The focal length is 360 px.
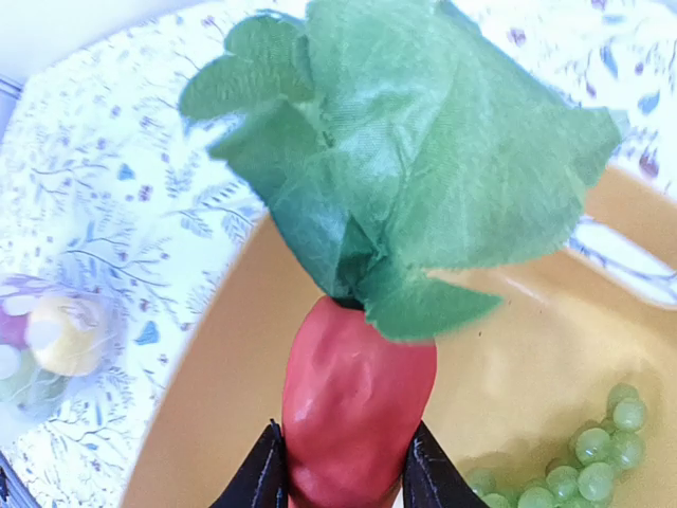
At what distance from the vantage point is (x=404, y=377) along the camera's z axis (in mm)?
74

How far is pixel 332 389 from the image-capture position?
0.232 ft

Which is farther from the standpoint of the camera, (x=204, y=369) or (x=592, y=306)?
(x=592, y=306)

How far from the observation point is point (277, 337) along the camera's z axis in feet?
0.471

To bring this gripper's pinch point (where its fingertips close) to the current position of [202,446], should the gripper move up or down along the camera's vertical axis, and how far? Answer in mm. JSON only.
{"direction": "down", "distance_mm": 35}

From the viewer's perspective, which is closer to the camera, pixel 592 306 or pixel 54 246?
pixel 592 306

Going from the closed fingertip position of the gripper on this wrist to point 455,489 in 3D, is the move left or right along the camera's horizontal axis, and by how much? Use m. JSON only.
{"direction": "right", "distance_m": 0.021}

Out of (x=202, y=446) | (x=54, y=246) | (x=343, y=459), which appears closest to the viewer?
(x=343, y=459)

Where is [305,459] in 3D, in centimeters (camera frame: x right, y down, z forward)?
(-0.8, 4.6, 7.1)

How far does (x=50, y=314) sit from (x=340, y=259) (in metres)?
0.272

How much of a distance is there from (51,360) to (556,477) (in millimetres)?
338

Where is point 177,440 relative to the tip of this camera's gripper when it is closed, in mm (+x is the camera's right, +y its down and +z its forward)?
(-68, 25, 29)

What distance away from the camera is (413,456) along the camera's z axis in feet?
0.232

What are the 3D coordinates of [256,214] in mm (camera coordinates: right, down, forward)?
(-58, -26, 245)

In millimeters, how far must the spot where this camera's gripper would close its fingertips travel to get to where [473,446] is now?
123

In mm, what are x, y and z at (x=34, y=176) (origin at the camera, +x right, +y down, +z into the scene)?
(-457, -113, 396)

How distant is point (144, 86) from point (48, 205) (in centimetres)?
20.9

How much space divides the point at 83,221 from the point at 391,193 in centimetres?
38.3

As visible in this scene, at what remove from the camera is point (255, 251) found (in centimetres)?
10.9

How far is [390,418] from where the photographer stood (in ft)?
0.237

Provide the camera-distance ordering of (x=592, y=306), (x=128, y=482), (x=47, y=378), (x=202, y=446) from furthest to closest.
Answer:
(x=47, y=378) → (x=592, y=306) → (x=202, y=446) → (x=128, y=482)

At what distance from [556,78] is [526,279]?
0.138 metres

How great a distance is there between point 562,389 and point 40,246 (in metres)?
0.549

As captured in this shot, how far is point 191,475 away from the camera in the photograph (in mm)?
143

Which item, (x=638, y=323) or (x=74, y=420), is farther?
(x=74, y=420)

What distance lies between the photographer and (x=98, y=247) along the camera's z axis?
30.3 cm

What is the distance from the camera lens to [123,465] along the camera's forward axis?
0.256 metres
